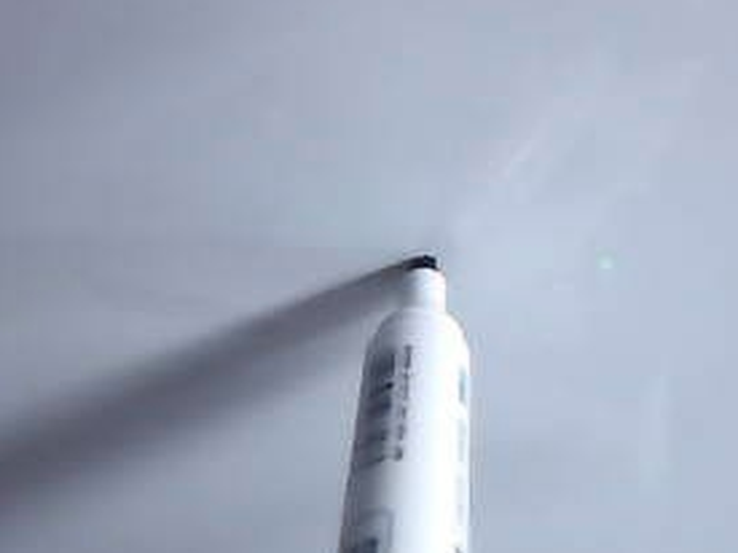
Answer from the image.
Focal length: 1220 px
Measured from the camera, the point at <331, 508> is 8.7 inches away.
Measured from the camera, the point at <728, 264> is 7.1 inches away.
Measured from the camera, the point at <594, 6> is 6.6 inches away.
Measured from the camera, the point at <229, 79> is 7.3 inches away.
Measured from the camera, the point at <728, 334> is 7.4 inches away.
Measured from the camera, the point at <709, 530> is 8.1 inches away.
